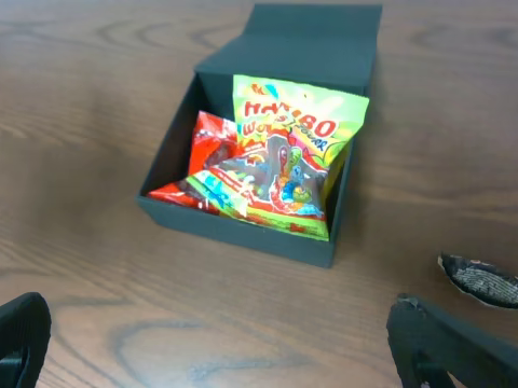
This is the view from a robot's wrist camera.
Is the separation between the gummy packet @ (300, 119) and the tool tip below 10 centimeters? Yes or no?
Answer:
no
